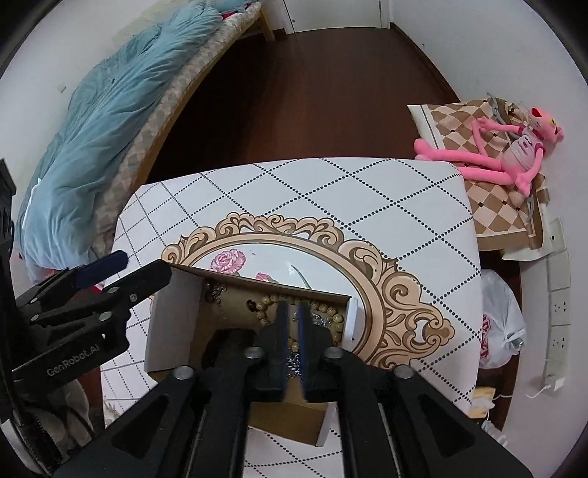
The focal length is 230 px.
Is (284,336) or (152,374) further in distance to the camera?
(152,374)

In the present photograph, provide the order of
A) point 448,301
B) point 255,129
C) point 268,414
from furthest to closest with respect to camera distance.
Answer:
point 255,129
point 448,301
point 268,414

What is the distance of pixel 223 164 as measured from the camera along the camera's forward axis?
3.010 feet

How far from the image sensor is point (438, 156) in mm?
444

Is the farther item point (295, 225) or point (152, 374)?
point (295, 225)

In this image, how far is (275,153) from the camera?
865mm

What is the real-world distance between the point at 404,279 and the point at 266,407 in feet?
0.59

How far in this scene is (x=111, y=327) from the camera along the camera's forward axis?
73mm

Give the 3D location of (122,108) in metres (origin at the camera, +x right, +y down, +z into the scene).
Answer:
(-0.441, -0.365, 0.373)

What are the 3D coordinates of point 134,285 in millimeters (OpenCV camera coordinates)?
(-93, 21, 108)

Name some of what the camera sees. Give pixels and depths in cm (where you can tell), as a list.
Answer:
- silver chain (319, 322)
- plastic bag (499, 324)
- open cardboard box (172, 320): 20.4 cm
- wooden bead bracelet (266, 307)
- table (404, 191): 22.9 cm
- black hair tie (224, 339)

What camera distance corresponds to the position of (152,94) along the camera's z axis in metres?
0.44

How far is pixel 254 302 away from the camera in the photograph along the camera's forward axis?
232 mm

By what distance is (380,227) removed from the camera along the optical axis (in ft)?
0.74

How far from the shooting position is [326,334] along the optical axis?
0.10 meters

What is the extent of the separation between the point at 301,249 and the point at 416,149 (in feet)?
1.45

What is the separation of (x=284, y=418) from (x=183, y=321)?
0.478ft

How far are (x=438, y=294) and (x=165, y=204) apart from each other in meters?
0.39
